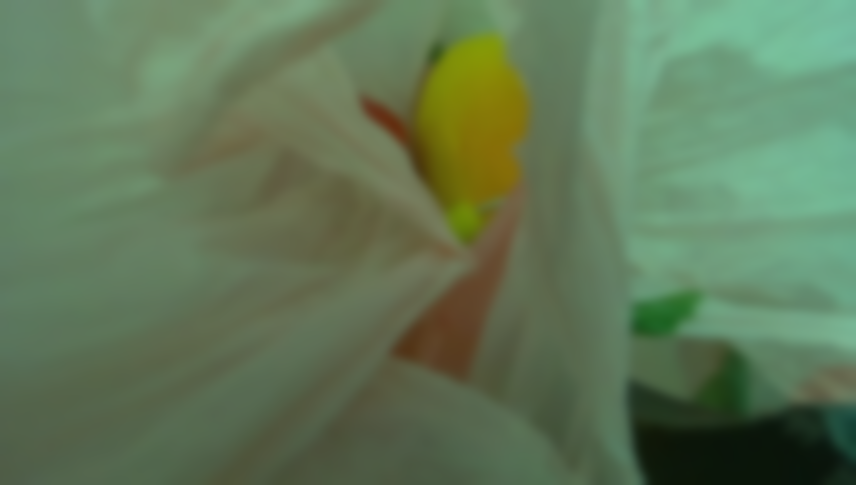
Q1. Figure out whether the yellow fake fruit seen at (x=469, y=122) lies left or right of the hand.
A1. right

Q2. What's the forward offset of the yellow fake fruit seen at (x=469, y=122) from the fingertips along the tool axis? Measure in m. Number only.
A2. 0.103

